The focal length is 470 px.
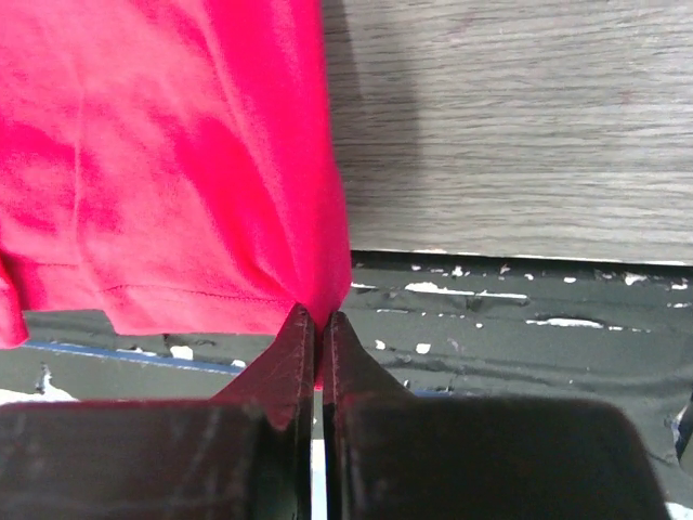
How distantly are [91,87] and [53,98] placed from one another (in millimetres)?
16

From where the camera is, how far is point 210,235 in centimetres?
15.1

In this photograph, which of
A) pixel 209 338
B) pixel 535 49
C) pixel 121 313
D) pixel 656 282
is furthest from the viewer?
pixel 209 338

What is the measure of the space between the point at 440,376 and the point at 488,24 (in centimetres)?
12.6

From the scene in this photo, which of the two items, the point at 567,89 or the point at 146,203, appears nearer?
the point at 567,89

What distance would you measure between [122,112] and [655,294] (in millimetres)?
180

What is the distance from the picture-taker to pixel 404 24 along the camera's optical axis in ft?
0.412

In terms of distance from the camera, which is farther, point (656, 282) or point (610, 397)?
point (610, 397)

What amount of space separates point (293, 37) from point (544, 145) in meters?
0.076

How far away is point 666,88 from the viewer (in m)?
0.120

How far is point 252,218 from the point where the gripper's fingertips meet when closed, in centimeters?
4.0

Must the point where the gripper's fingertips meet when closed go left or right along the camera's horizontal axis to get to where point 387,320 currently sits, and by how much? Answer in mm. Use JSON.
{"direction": "right", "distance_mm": 23}

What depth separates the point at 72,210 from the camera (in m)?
0.163

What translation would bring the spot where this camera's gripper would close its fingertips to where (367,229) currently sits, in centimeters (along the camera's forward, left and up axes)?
(1.3, -1.5, 3.1)

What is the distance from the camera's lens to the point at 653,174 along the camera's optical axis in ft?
0.431

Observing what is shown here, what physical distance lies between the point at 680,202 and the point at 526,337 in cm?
6.4

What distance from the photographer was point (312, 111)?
12.8cm

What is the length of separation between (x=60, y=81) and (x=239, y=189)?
7.0 centimetres

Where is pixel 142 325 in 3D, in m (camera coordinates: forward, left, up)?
(0.175, 0.078, -0.025)

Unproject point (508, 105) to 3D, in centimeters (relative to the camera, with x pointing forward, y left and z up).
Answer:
(13.1, -4.5, 4.2)

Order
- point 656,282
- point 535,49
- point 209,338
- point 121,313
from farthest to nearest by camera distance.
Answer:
1. point 209,338
2. point 121,313
3. point 656,282
4. point 535,49

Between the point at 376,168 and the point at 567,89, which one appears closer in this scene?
the point at 567,89

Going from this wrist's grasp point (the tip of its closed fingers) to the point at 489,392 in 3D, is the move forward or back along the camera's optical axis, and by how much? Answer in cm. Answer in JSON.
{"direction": "forward", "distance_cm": 3.7}

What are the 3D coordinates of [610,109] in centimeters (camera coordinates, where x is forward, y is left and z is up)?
(12.5, -6.9, 3.9)

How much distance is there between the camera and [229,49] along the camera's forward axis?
0.125 m

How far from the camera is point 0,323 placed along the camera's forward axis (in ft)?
0.595

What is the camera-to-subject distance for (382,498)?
0.099 feet
